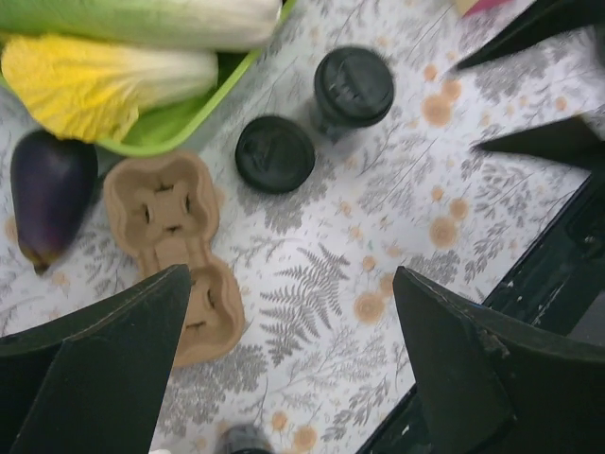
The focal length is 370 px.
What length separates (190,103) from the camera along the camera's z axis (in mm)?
435

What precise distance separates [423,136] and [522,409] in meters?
0.49

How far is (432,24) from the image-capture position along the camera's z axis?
20.87 inches

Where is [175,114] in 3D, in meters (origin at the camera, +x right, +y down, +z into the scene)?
(-0.141, -0.136, 0.434)

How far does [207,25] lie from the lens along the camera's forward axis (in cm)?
33.5

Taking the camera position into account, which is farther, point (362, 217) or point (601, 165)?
point (362, 217)

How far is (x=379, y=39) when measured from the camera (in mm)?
511

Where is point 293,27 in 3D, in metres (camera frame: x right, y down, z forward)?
(-0.002, -0.268, 0.487)

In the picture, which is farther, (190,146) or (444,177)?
(444,177)

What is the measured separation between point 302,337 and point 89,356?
1.294ft

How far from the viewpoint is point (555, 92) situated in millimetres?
563

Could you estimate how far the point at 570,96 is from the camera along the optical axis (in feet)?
1.87

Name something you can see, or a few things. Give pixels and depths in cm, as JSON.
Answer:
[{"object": "brown carrier", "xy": [175, 245], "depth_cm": 37.0}, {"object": "eggplant", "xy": [47, 194], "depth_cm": 35.9}]

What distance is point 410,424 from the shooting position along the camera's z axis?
475 mm

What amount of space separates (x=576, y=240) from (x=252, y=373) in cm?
50.6

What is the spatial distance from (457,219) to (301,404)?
0.32 metres

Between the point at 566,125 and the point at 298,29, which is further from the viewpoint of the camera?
the point at 298,29

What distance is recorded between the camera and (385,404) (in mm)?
468
